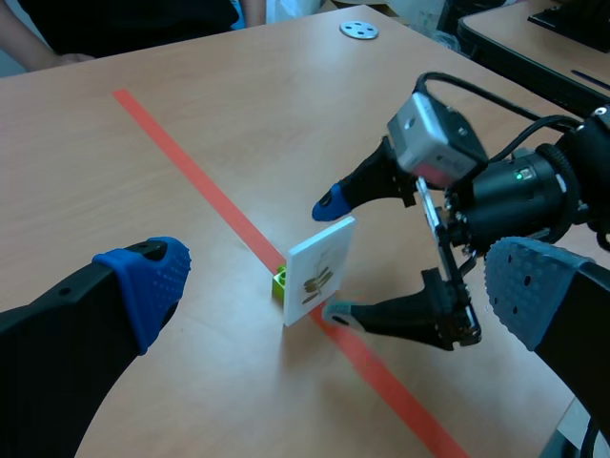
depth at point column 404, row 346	0.314 meters.
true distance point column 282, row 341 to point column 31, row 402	0.248 meters.
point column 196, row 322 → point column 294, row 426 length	0.110 meters.
